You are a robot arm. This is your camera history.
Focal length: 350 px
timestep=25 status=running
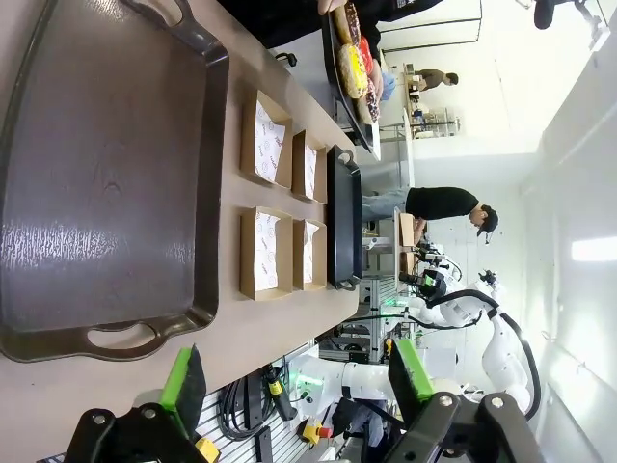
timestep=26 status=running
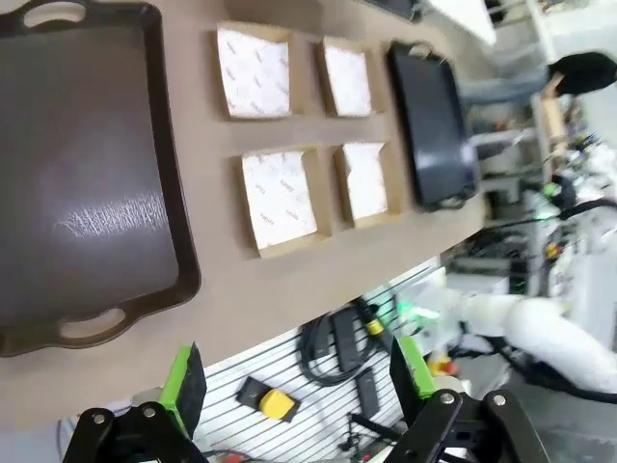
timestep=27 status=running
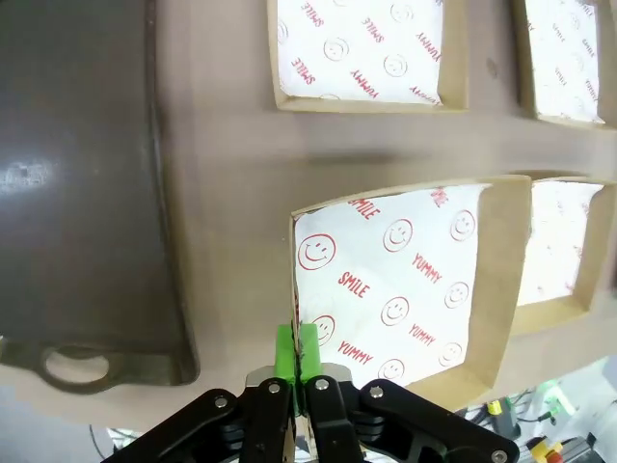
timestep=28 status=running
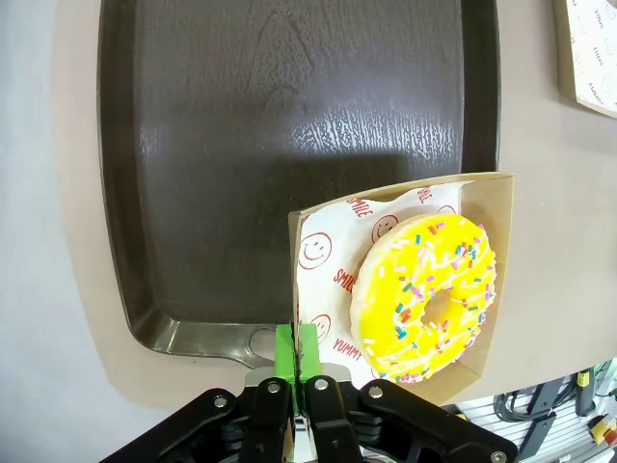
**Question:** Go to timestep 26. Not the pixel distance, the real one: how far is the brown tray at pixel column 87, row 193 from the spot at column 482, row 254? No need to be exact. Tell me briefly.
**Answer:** Roughly 2.4m.

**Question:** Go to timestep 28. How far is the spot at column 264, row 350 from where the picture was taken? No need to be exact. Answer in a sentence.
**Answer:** The camera is 0.3m from the spot at column 264, row 350.

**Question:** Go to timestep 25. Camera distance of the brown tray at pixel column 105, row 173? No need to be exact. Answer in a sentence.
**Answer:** The depth is 0.3m.

